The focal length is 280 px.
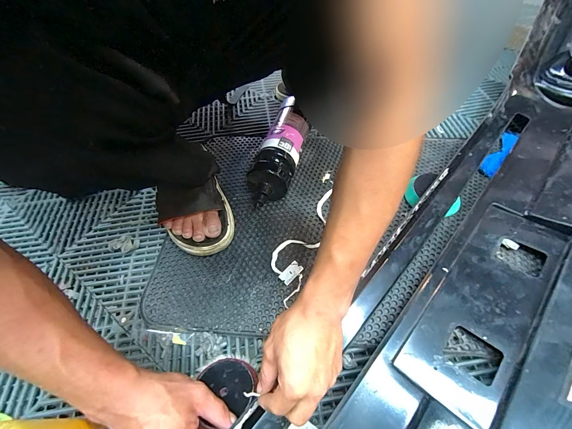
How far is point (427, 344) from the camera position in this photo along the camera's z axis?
1.236ft

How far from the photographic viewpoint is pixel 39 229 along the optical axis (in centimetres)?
52.7

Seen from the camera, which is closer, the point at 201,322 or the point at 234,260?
the point at 201,322

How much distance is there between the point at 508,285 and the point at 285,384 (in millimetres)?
364

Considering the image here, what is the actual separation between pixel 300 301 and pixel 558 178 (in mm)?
535

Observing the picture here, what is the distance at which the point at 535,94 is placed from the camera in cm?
64.7

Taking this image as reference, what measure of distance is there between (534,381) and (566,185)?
35.4cm

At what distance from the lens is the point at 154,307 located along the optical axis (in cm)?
43.1

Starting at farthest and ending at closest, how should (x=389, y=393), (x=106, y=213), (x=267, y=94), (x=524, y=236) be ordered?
(x=267, y=94) → (x=106, y=213) → (x=524, y=236) → (x=389, y=393)

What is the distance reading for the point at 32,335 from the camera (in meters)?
0.248

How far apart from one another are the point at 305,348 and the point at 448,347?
233 millimetres

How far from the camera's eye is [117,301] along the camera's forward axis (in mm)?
449

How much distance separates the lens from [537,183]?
0.503 m

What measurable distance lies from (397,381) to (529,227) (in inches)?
13.31

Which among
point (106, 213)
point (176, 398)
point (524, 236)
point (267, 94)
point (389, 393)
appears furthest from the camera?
point (267, 94)

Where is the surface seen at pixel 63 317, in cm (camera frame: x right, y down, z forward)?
(-21.8, 10.1, 27.1)

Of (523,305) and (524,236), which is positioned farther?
(524,236)

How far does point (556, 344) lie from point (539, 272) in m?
0.122

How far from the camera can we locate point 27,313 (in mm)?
248

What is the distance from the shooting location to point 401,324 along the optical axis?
39.6 centimetres

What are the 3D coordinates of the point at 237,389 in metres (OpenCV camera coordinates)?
(-0.062, 0.223, 0.352)

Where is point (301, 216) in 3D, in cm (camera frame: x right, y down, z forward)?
(2.9, 0.3, 51.7)

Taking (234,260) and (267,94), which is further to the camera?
(267,94)
